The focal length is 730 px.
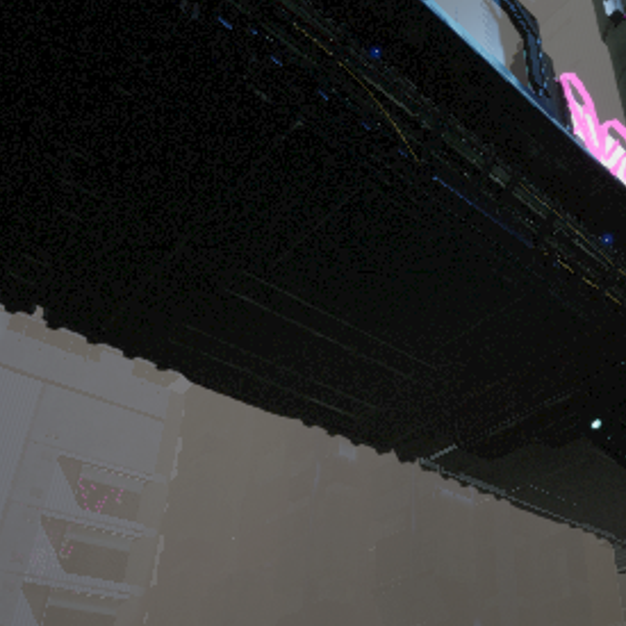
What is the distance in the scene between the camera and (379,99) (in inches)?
254

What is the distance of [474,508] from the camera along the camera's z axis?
156 feet

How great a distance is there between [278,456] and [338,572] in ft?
72.5

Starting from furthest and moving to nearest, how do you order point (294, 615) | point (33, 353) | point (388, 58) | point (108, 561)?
point (33, 353), point (108, 561), point (294, 615), point (388, 58)

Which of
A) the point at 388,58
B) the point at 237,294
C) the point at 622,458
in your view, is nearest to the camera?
the point at 388,58

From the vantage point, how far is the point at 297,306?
26.9 ft

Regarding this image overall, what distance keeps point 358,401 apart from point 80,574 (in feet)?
219

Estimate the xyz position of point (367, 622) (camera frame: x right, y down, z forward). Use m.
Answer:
(4.09, 23.04, 52.15)

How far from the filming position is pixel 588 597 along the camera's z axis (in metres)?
41.1

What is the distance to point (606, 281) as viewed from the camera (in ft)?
25.5

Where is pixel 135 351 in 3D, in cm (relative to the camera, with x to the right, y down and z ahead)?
(-198, 51, 914)

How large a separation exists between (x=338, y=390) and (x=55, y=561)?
65.9m

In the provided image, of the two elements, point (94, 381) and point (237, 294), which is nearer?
point (237, 294)

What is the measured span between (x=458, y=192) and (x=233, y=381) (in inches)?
163

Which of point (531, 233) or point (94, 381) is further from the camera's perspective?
point (94, 381)

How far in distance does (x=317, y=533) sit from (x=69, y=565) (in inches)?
1008

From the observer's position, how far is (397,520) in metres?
50.0

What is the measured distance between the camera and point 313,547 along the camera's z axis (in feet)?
184

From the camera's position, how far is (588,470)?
10.9 m

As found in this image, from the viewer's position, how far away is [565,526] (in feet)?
145

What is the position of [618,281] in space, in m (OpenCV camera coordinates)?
(3.49, -0.37, 7.90)

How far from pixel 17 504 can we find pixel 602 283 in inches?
2731

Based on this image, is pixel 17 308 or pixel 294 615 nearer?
pixel 17 308
